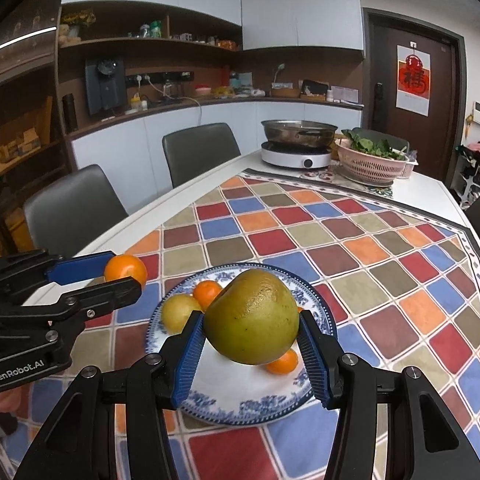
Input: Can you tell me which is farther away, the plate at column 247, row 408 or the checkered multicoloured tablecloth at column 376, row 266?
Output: The checkered multicoloured tablecloth
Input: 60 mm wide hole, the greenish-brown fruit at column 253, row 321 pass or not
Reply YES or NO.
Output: YES
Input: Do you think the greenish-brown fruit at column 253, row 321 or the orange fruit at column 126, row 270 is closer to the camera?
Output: The greenish-brown fruit
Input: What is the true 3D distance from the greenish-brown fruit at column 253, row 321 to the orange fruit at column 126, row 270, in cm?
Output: 9.4 cm
